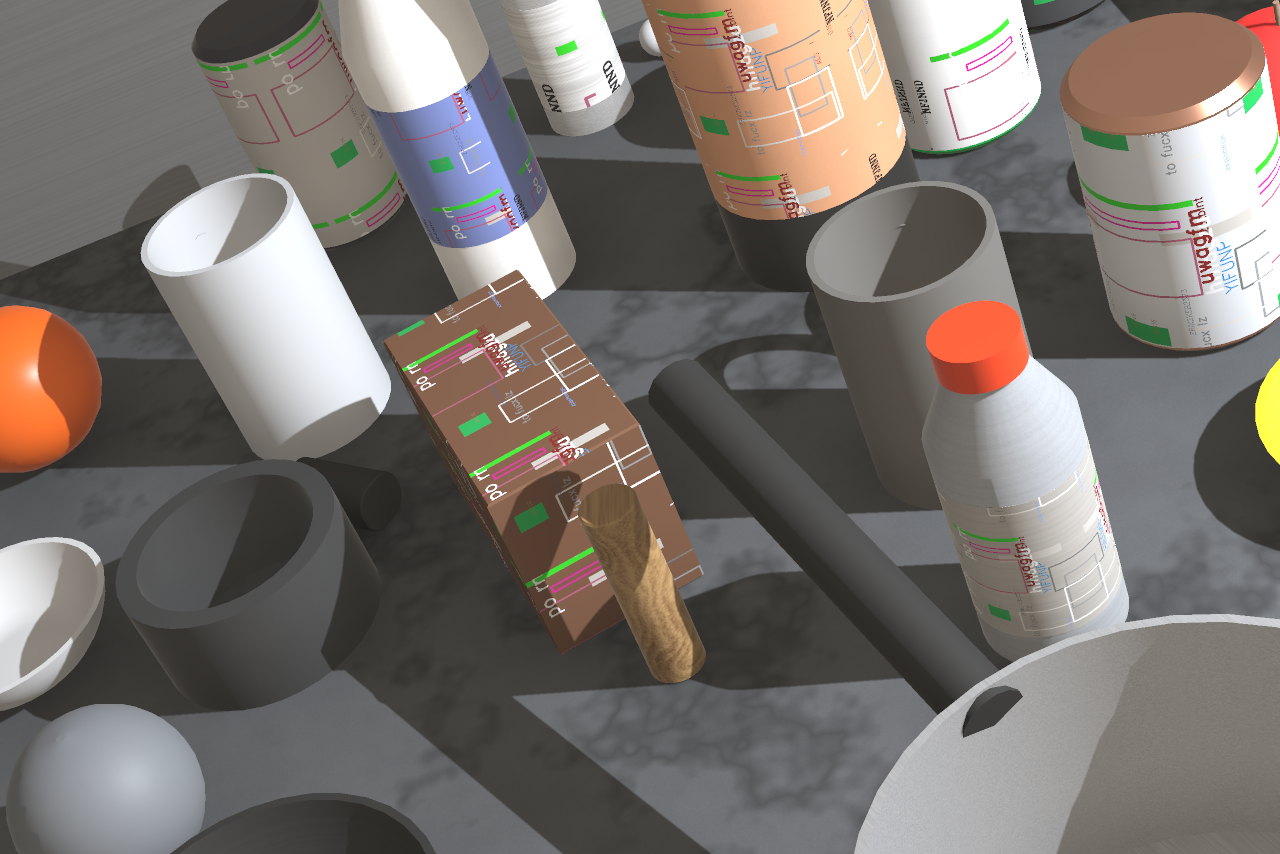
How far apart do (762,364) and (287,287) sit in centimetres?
20.4

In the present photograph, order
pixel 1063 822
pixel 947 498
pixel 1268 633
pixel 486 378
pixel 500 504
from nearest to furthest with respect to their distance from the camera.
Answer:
1. pixel 1268 633
2. pixel 1063 822
3. pixel 947 498
4. pixel 500 504
5. pixel 486 378

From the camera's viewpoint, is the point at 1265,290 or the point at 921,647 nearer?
the point at 921,647

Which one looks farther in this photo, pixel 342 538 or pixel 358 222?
pixel 358 222

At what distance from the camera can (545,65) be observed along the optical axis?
3.544 ft

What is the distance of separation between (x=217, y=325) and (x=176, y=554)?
0.100 metres

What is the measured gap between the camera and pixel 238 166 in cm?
139.2

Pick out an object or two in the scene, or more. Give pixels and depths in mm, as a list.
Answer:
- box (534, 447): 790 mm
- mug (267, 316): 922 mm

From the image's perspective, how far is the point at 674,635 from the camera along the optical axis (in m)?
0.776

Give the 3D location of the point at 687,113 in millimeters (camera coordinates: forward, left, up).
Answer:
(912, -20, 132)

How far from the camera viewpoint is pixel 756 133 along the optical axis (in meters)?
0.891

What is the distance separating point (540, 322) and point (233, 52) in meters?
0.269

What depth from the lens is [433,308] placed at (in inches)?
40.50

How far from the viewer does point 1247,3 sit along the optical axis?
1001 millimetres

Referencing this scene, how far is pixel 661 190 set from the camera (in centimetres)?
104.2

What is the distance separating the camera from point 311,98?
3.421 ft

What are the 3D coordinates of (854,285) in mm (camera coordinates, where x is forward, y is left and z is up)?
(814, -80, 53)

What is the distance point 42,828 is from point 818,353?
14.31 inches
